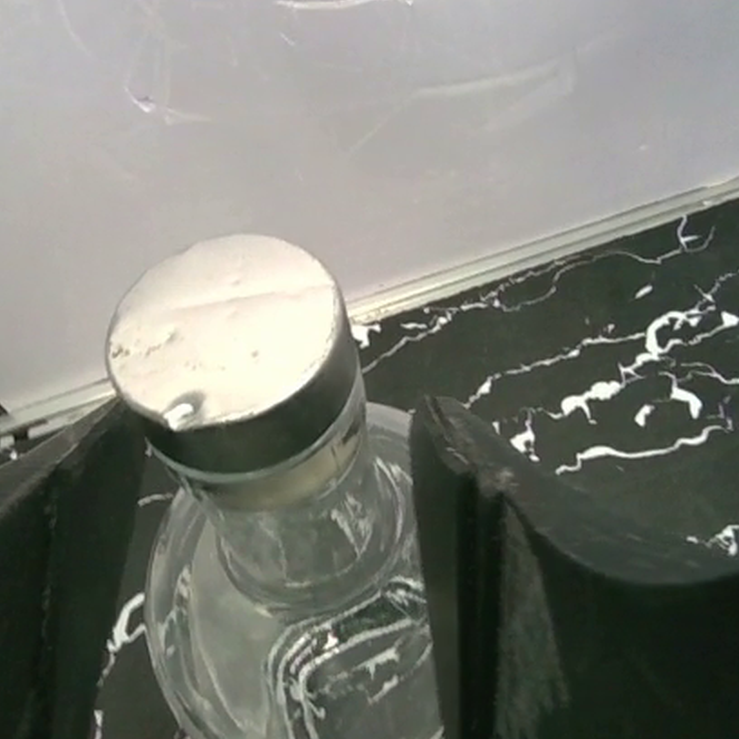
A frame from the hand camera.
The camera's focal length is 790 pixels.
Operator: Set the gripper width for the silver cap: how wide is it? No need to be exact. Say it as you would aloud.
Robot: thirty-three millimetres
